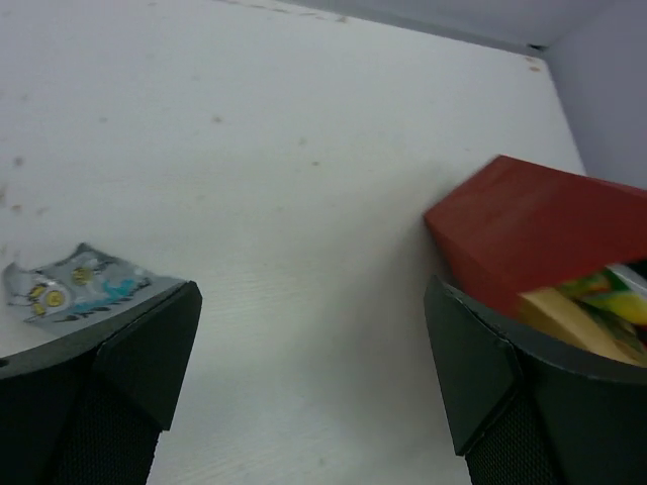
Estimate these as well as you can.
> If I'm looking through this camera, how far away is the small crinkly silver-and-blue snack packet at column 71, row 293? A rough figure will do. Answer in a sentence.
The small crinkly silver-and-blue snack packet at column 71, row 293 sits about 26 centimeters away.
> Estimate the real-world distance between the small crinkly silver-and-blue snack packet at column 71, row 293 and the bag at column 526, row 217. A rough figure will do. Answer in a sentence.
That's roughly 35 centimeters.
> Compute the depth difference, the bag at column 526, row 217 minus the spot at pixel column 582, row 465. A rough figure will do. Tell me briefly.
26 centimeters.
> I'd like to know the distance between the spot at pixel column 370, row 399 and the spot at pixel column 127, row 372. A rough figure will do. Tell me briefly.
roughly 31 centimeters
